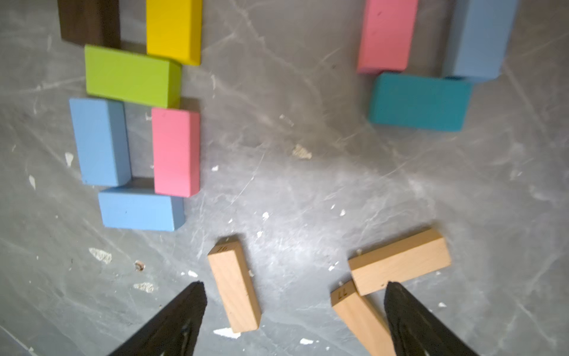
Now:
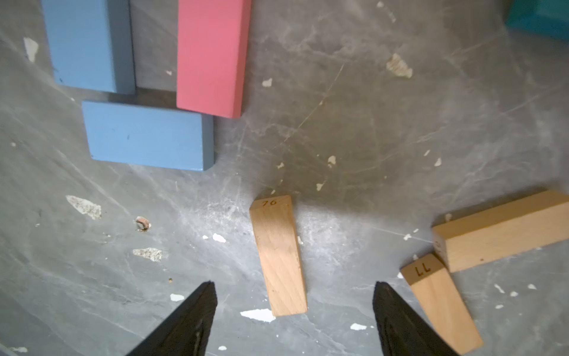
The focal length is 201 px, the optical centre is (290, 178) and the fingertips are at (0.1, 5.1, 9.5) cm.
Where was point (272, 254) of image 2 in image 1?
[226, 286]
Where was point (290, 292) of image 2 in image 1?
[242, 314]
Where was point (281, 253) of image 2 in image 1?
[232, 285]
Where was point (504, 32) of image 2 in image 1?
[369, 125]
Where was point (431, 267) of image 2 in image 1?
[347, 291]
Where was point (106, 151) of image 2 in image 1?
[113, 221]
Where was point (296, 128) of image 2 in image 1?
[237, 195]
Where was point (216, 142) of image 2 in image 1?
[184, 208]
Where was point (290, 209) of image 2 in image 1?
[238, 250]
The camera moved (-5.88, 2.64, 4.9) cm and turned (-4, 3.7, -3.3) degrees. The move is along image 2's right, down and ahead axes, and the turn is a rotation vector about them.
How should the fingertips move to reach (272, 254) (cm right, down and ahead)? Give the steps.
Same point in image 1: (226, 286)
Lens distortion: small
Corrected for the turn = (226, 286) rotated by (4, -3.7, 3.3) degrees = (208, 267)
Parallax in x = 208 - 272 = -64 px
Pixels from centre = 208 - 290 = -82 px
Depth = (focal length · move right - pixels from centre · move ahead) / parallax = (201 · (-5.88) - (-82) · 4.9) / (-64) = (-1181.88 - (-401.8)) / (-64) = -780.08 / (-64) = 12.2 cm
Right of the camera ≈ -1.1 cm
Down from the camera ≈ 4.3 cm
From the fingertips = (right, down, depth) - fingertips = (-1.1, 4.3, 12.2) - (0.1, 5.1, 9.5) = (-1.2, -0.8, 2.7) cm
Between the fingers? no
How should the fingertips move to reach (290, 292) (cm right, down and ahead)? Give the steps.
Same point in image 1: (242, 314)
Lens distortion: small
Corrected for the turn = (242, 314) rotated by (4, -3.7, 3.3) degrees = (223, 293)
Parallax in x = 223 - 290 = -67 px
Pixels from centre = 223 - 290 = -67 px
Depth = (focal length · move right - pixels from centre · move ahead) / parallax = (201 · (-5.88) - (-67) · 4.9) / (-67) = (-1181.88 - (-328.3)) / (-67) = -853.58 / (-67) = 12.7 cm
Right of the camera ≈ 0.0 cm
Down from the camera ≈ 6.7 cm
From the fingertips = (right, down, depth) - fingertips = (0.0, 6.7, 12.7) - (0.1, 5.1, 9.5) = (-0.1, 1.6, 3.2) cm
Between the fingers? no
